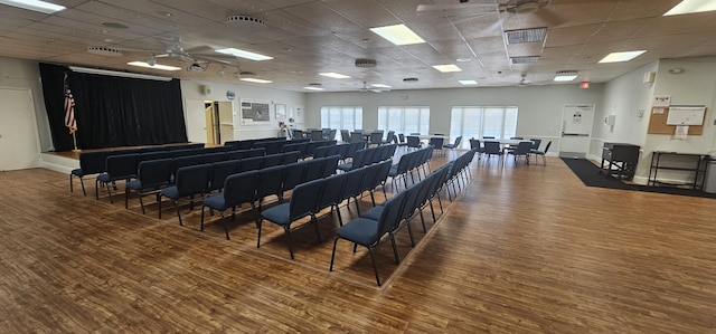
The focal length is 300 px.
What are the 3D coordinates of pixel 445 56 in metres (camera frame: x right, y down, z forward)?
(2.03, -2.57, 7.02)

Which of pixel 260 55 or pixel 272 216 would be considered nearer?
pixel 272 216

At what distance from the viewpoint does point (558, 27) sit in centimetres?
475

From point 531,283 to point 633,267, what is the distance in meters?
1.33

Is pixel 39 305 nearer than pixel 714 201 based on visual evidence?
Yes

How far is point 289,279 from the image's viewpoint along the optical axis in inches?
114

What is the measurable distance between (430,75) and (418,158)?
447 cm

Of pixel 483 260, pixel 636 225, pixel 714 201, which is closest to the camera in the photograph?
pixel 483 260

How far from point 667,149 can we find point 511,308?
7.98 meters

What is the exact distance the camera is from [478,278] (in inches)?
116

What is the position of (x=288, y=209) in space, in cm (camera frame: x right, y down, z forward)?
(-82, 50, 355)

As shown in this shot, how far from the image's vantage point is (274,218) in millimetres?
3332

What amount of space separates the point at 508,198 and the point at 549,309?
12.5 feet

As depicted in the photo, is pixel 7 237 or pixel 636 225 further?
pixel 636 225

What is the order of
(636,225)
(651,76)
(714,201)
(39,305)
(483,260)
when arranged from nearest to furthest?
(39,305), (483,260), (636,225), (714,201), (651,76)

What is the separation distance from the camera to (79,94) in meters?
9.48

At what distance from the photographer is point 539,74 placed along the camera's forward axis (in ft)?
31.8

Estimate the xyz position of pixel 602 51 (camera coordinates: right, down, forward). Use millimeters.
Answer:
(5174, -2439, 6410)

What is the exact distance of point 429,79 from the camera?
11.3 m

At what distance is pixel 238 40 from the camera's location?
5887 mm

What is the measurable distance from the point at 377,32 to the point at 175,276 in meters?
4.53

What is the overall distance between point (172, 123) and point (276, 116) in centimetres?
542

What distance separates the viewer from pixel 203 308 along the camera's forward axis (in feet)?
8.00
